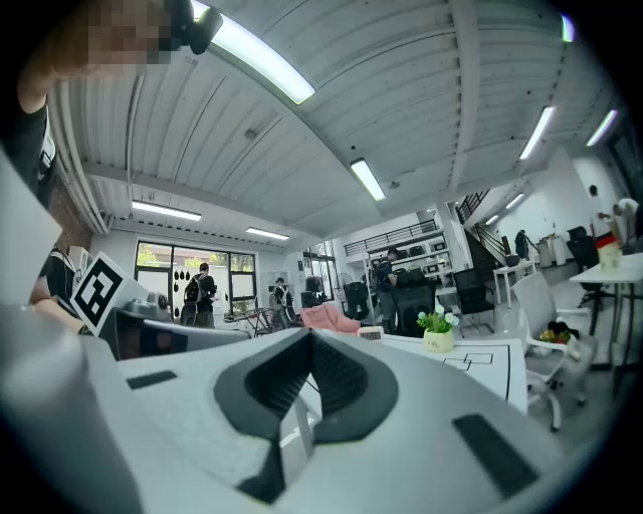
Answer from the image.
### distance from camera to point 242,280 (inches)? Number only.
180.6

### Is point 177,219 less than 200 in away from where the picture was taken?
Yes

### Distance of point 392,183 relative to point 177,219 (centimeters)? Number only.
447.8

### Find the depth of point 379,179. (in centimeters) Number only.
253.5

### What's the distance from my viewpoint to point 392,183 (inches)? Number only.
86.5

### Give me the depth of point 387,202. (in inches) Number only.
131.9

